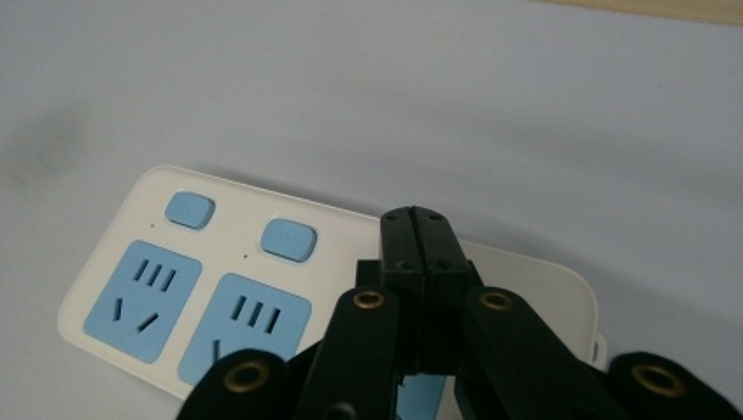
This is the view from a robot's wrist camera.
**Question:** Trimming one side off the image so that the power strip located at column 218, row 273 stays in, which side goes, the left or right? Answer in JSON.
**Answer:** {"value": "right"}

**Question:** From the point of view of a person staring straight into this camera, is the small blue button located at column 190, row 210 toward their left or right? Answer in JSON.
**Answer:** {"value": "right"}

